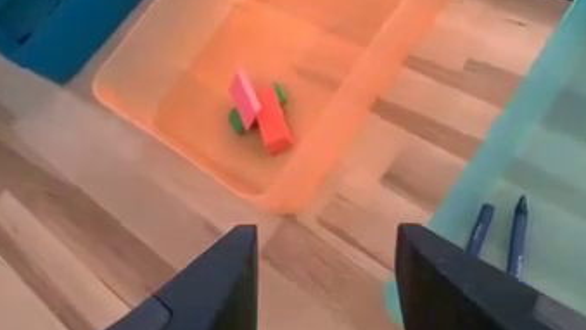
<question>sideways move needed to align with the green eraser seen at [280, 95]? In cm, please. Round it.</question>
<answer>1 cm to the left.</answer>
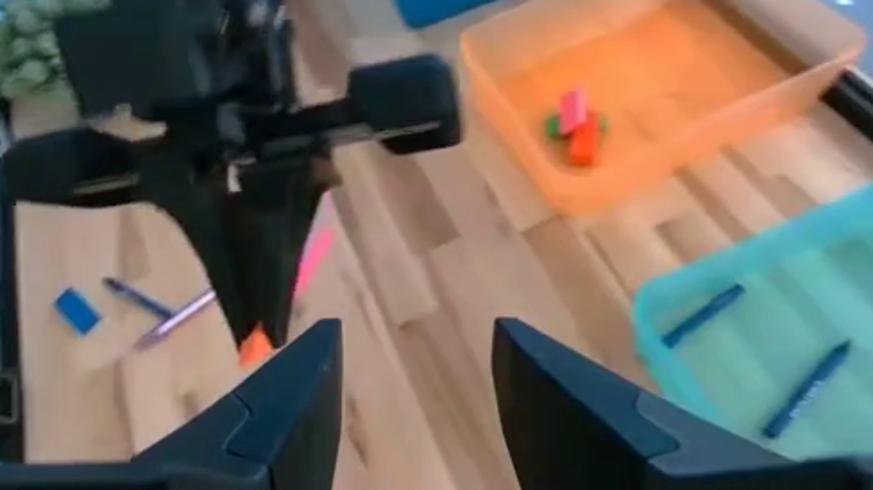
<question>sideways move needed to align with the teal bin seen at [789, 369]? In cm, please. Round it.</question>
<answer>27 cm to the right.</answer>
